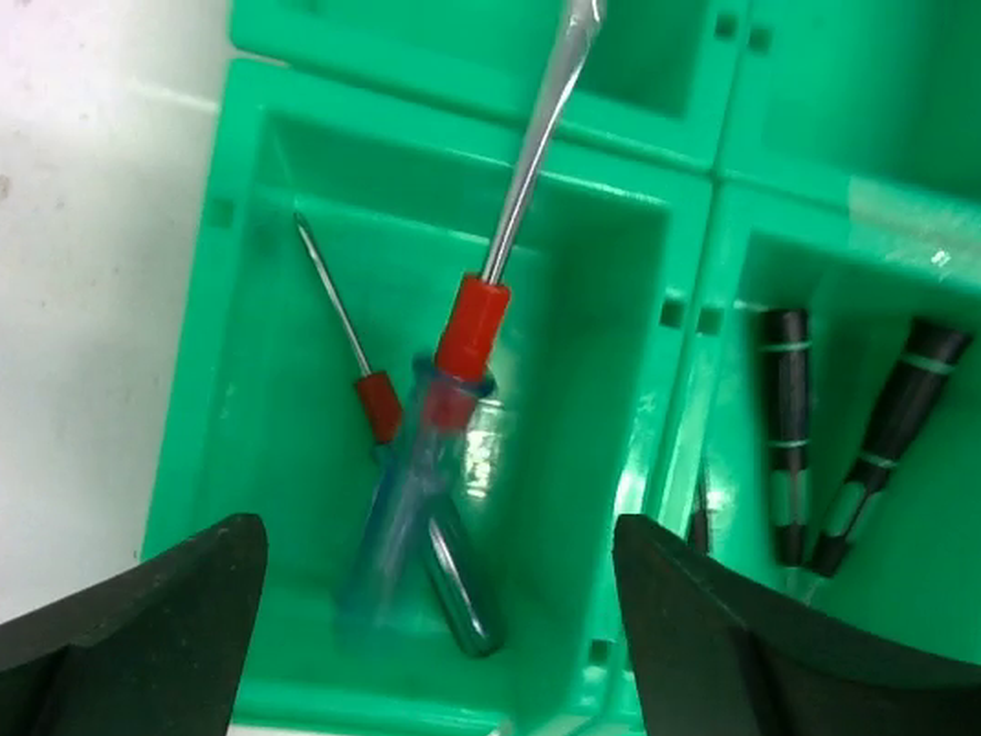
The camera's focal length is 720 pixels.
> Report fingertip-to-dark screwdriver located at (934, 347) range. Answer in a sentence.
The distance from the fingertips to the dark screwdriver located at (934, 347) is 18.0 cm.
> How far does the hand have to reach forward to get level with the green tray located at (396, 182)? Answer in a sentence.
In the pointing direction, the distance still to close between the jaws and the green tray located at (396, 182) is 10.2 cm.
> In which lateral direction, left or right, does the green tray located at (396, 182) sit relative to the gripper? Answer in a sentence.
Relative to the end effector, the green tray located at (396, 182) falls on the left.
